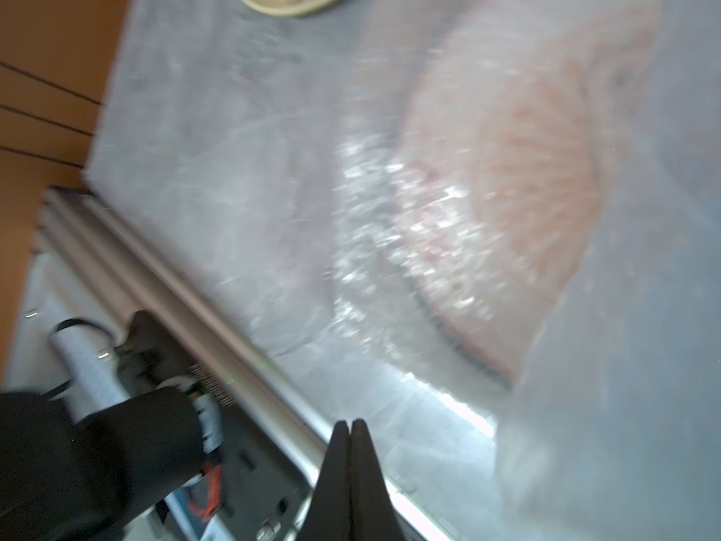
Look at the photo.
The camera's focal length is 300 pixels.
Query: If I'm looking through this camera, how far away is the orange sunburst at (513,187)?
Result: Approximately 14.5 centimeters.
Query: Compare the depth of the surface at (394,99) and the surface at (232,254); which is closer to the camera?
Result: the surface at (394,99)
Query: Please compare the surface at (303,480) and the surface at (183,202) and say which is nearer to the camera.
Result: It looks like the surface at (303,480) is nearer.
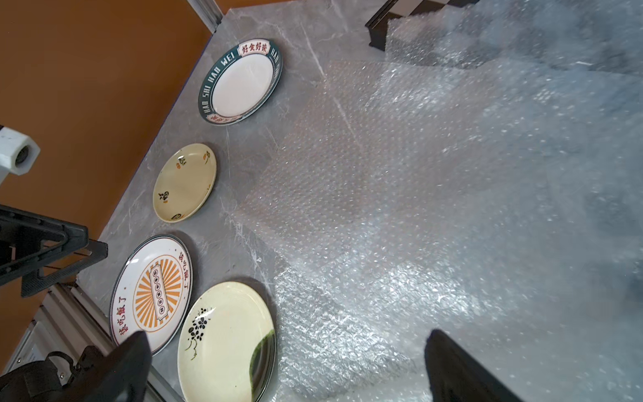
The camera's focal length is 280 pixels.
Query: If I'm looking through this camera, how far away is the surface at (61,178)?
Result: Approximately 50.6 centimeters.
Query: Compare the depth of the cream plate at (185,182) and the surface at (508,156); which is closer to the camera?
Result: the surface at (508,156)
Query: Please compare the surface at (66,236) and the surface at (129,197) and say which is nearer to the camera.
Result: It looks like the surface at (66,236) is nearer.
